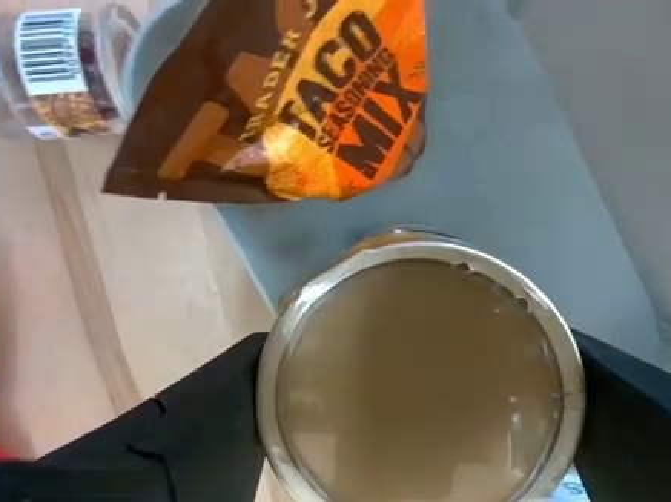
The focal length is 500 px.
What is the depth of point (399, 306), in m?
0.089
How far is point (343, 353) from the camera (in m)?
0.089
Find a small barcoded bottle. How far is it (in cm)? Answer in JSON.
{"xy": [31, 69], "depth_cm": 15.1}
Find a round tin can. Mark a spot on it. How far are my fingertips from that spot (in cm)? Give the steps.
Where the fingertips would meet: pixel (422, 359), depth ≈ 10.9 cm
Round tin can: pixel (419, 401), depth ≈ 9.0 cm
Ahead = object depth - fingertip depth = 9.0 - 10.9 = -1.9 cm
Right of the fingertips ≈ -0.2 cm
Down from the fingertips ≈ 0.4 cm
Straight-line distance = √(ahead² + right² + down²) = √((-1.9)² + (-0.2)² + 0.4²) = 2.0 cm
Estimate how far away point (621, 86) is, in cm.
15.9
